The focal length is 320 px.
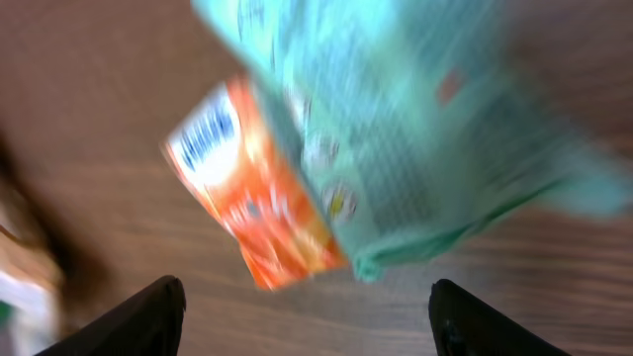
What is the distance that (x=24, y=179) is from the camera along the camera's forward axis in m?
0.20

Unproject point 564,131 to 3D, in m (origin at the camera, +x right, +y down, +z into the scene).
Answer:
(0.077, -0.014, 0.097)

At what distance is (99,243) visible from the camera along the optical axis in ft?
0.65

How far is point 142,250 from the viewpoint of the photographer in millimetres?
186

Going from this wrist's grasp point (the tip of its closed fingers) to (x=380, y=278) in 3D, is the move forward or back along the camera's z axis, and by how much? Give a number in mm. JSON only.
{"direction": "forward", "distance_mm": 43}

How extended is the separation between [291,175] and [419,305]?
82 mm

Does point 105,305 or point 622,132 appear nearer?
point 622,132

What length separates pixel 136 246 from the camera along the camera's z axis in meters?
0.19

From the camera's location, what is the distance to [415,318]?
138mm

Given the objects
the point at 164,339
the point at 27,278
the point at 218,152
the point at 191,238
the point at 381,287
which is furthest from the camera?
the point at 27,278

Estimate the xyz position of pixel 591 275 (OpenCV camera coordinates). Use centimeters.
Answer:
(9.5, 3.4, 10.8)

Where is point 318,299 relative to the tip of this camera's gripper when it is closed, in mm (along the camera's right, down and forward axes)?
(3, 24, 58)

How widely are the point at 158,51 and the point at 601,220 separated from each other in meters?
0.18

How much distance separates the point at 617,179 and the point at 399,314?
92 mm

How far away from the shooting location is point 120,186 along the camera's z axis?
0.17 meters

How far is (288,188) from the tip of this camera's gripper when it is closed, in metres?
0.03

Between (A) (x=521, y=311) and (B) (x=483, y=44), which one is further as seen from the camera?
(A) (x=521, y=311)

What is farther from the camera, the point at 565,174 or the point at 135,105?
the point at 135,105

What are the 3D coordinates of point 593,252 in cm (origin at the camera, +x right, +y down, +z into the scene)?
(9.3, 2.5, 10.6)

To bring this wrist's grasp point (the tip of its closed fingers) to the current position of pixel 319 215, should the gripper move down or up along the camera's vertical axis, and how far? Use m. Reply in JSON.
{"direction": "up", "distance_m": 0.022}

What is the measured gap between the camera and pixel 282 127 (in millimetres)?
101

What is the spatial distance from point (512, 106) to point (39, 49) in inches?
8.42

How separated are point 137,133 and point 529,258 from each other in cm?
17.6

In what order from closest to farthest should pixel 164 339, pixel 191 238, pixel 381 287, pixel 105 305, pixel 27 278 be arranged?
1. pixel 164 339
2. pixel 381 287
3. pixel 191 238
4. pixel 27 278
5. pixel 105 305

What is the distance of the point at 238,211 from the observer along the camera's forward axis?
0.366 ft

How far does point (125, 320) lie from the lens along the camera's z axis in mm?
68

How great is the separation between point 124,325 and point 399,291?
10.5cm
